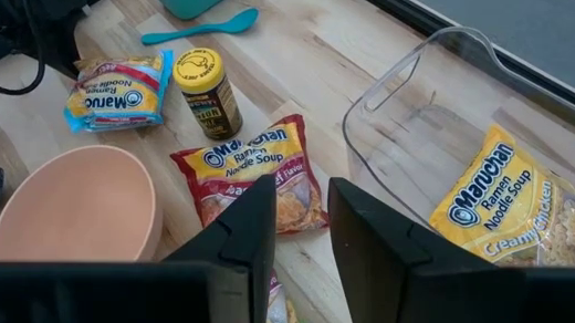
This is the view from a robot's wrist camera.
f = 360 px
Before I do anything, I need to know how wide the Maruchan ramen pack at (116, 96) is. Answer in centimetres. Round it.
12cm
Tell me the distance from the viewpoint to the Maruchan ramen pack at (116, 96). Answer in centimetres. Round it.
42cm
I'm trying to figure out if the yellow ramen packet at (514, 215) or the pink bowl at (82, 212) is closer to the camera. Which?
The yellow ramen packet
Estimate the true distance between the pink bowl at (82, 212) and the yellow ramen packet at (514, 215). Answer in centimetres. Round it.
40cm
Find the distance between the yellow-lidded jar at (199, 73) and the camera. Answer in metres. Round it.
0.34m
